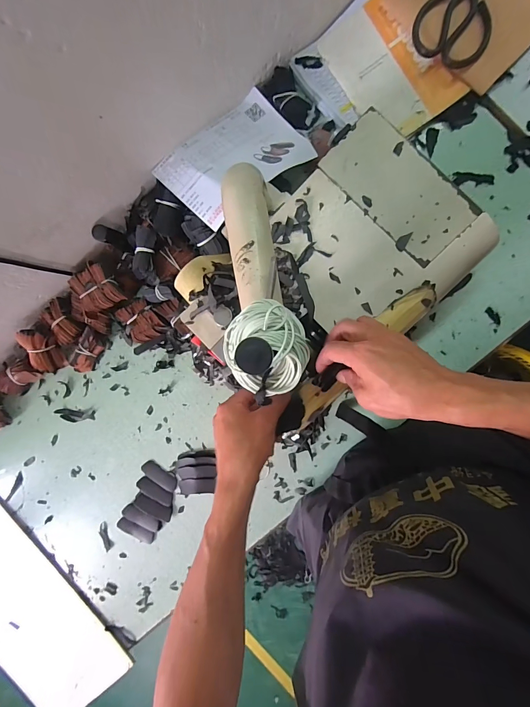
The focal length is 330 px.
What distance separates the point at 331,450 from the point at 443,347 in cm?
24.4

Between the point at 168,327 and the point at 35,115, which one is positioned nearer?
the point at 35,115

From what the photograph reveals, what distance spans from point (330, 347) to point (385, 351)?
0.196 feet

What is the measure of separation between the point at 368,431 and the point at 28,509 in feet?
2.05

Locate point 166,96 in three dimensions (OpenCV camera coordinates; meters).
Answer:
(-0.121, -0.316, 0.405)

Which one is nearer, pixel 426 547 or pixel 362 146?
pixel 426 547

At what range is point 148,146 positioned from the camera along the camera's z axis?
1.493ft

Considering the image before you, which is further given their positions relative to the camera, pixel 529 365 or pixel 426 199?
pixel 529 365

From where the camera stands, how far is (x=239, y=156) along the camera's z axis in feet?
1.58

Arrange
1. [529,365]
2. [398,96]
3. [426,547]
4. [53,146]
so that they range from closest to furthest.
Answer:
[426,547] < [53,146] < [398,96] < [529,365]

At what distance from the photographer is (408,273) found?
0.39 m

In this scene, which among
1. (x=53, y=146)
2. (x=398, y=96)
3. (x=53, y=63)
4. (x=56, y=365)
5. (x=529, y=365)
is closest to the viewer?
(x=53, y=63)

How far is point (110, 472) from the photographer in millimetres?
597

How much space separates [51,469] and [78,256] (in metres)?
0.39

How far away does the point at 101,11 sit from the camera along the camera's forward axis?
0.955 feet

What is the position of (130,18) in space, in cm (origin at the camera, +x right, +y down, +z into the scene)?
(-12.7, -31.6, 31.2)

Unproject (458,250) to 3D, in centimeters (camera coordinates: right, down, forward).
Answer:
(22.4, -12.0, 38.3)

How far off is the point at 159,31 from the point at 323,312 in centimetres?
33.8

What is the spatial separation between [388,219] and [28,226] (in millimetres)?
444

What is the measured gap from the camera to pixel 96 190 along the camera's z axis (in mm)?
451

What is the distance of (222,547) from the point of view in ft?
1.04

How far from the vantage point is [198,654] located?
28.9 cm

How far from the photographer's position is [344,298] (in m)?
0.40
